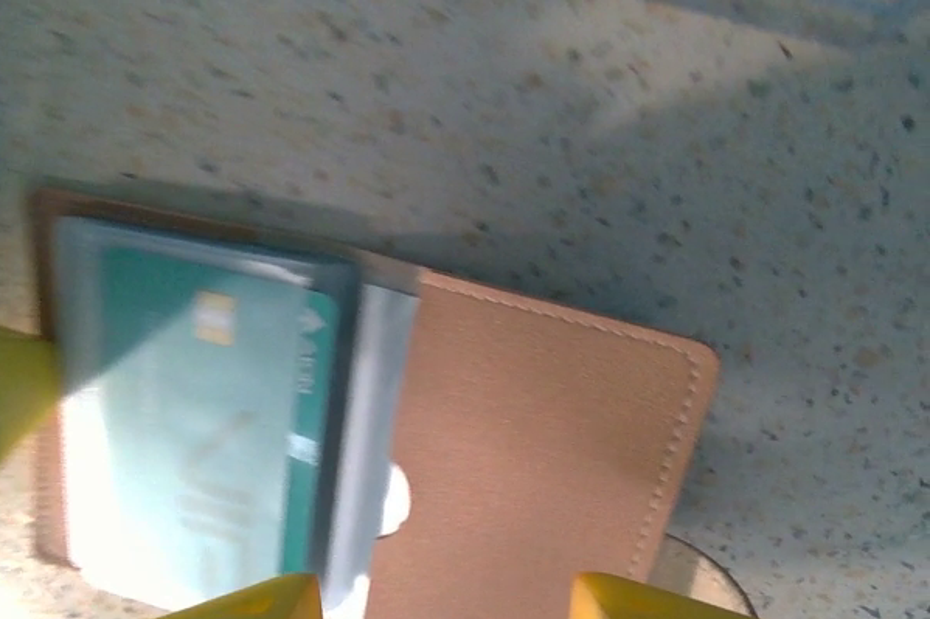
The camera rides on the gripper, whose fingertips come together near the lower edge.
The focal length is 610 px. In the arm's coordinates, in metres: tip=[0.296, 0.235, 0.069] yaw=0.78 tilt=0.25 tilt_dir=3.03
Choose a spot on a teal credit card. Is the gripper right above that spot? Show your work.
Teal credit card: at (193, 419)
Spot straight below the gripper: (474, 487)
Gap right in the picture: about -0.065 m
Gap up in the picture: about 0.014 m
Picture right, in the arm's axes = (cos(yaw), sin(yaw)) = (cos(0.78), sin(0.78)) = (0.711, 0.703)
Picture up, in the arm's axes = (-sin(yaw), cos(yaw)) = (-0.703, 0.711)
Move = gap right * picture right + gap up * picture up = -0.065 * (0.711, 0.703) + 0.014 * (-0.703, 0.711) = (-0.056, -0.036) m
Target = tip + move = (0.296, 0.235) + (-0.056, -0.036) = (0.240, 0.199) m
Length of the move = sqrt((-0.056)^2 + (-0.036)^2) = 0.067 m
Lined up (within 0.02 m)? 0.067 >= 0.02, so no
